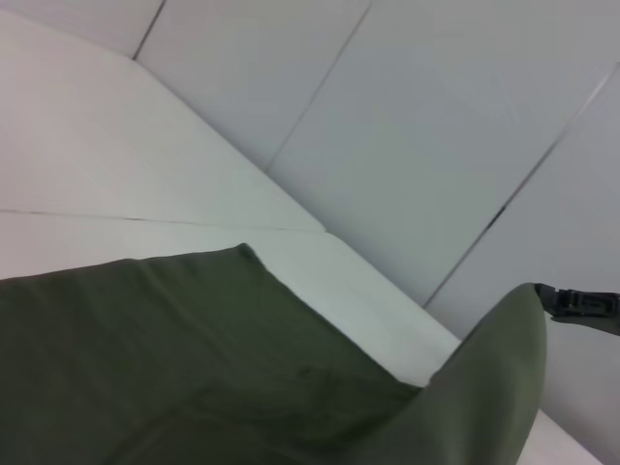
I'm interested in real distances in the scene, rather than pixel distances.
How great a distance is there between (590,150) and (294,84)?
20.28 inches

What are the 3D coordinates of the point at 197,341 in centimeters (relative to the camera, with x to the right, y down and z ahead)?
(-8.6, 8.4, 47.6)

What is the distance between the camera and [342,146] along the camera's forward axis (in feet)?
3.485

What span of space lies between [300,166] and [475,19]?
38.2 centimetres

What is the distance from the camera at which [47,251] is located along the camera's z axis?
0.466 meters

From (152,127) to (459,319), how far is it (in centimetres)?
58.1

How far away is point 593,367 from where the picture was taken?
2.909ft

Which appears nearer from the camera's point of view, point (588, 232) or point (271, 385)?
point (271, 385)

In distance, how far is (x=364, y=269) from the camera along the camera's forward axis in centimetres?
94.8

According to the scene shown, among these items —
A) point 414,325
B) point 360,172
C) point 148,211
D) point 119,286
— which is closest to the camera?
point 119,286

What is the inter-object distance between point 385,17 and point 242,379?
76.3 centimetres

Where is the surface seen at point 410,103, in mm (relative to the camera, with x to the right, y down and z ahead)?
(181, -227, 1006)

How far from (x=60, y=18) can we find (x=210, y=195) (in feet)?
1.709

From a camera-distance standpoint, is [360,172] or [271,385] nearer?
[271,385]

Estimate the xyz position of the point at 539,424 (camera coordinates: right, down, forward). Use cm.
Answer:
(31.2, 25.0, 79.1)

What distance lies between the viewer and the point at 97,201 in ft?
1.926

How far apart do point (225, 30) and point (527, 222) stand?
26.42 inches

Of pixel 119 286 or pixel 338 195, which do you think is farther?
pixel 338 195

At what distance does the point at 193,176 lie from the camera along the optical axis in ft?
2.732

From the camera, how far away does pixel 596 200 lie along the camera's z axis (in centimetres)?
88.3

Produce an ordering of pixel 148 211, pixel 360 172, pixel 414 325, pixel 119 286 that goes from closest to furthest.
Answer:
pixel 119 286, pixel 148 211, pixel 414 325, pixel 360 172

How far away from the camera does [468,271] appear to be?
969 mm

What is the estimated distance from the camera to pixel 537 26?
36.01 inches
